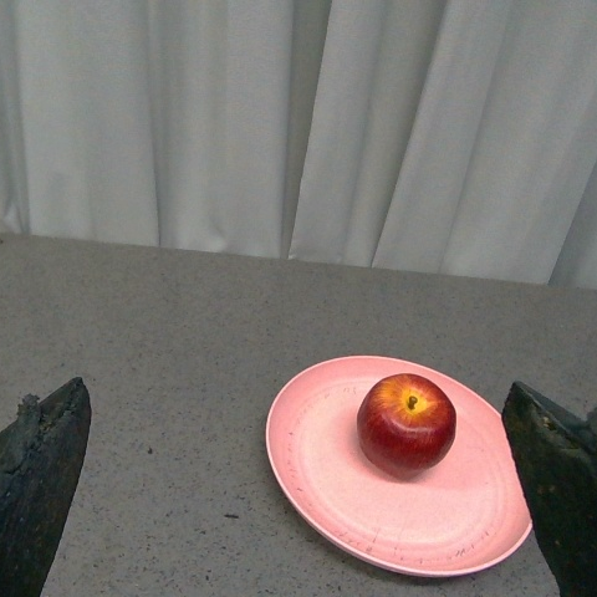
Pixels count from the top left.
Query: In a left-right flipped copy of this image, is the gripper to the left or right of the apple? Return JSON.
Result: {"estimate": "right"}
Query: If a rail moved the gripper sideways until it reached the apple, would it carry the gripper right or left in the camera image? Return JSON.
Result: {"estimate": "right"}
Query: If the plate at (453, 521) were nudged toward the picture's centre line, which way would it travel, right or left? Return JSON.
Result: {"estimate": "left"}
